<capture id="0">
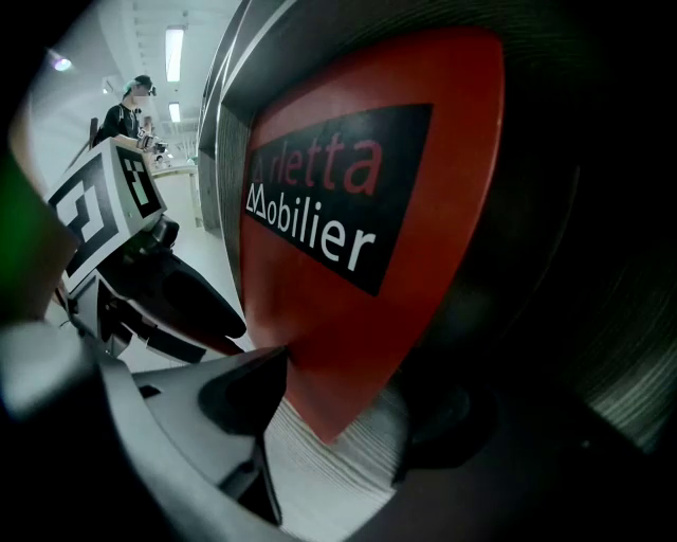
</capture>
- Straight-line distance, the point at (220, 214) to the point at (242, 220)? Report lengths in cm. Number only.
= 2.3
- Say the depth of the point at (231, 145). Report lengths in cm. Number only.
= 10.2
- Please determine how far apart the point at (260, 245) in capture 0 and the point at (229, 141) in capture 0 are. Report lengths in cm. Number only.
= 10.1
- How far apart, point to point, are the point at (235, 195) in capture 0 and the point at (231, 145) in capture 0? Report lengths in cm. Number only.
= 4.6
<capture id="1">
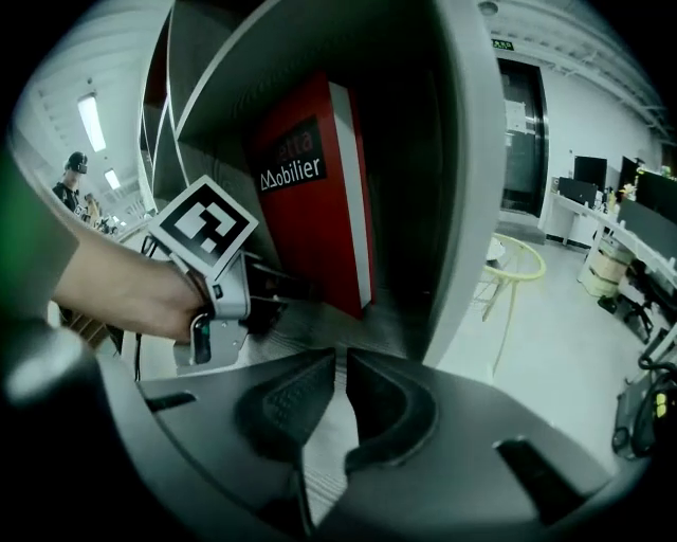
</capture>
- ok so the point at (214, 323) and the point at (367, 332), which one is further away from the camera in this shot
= point at (367, 332)
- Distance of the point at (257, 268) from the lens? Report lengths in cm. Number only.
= 13.7
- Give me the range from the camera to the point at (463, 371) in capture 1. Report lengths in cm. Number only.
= 12.3
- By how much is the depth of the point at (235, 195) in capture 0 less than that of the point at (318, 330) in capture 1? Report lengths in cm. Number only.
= 7.4
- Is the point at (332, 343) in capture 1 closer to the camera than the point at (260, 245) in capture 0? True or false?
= False.
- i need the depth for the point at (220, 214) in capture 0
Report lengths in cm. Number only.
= 12.5
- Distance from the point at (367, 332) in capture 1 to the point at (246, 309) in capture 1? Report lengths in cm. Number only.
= 13.7
